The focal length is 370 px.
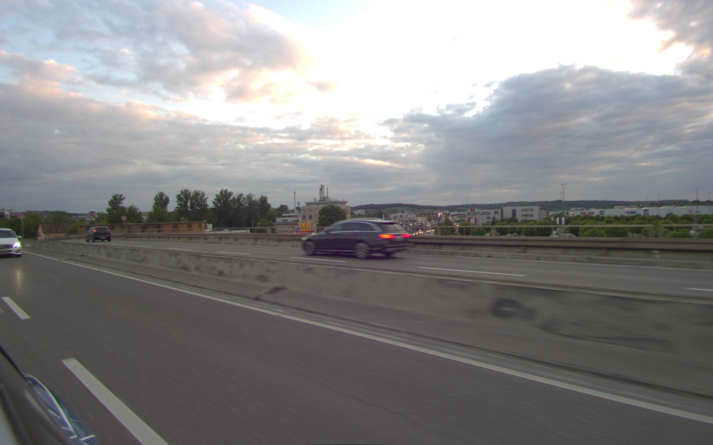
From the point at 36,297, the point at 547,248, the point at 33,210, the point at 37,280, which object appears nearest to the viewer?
the point at 36,297

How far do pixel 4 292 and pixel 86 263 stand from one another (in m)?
7.88

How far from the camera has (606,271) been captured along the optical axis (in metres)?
9.53

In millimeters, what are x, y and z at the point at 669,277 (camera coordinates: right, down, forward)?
(7044, 1210, 8187)

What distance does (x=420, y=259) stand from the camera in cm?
1362

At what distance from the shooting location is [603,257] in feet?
37.6

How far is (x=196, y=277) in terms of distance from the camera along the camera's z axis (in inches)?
398

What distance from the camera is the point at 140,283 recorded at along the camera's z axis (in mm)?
9874

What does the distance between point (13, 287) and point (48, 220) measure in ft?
124

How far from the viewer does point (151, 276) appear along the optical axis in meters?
11.0

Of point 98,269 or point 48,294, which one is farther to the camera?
point 98,269

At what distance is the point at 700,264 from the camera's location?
10.0 m

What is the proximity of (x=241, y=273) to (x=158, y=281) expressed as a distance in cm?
287

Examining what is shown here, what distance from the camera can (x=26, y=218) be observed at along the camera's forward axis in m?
38.0

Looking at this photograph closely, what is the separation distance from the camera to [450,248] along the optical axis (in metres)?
15.5

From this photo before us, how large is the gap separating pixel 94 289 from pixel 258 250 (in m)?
10.7

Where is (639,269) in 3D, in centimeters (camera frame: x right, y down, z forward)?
(772, 124, 992)

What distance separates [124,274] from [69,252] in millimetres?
13001

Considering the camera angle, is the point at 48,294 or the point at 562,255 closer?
the point at 48,294

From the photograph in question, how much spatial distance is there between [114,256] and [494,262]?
15.0 metres

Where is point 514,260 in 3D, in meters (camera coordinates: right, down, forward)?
(5.54, 1.29, 12.58)

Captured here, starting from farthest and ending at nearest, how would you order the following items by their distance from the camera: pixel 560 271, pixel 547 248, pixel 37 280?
pixel 547 248 → pixel 37 280 → pixel 560 271
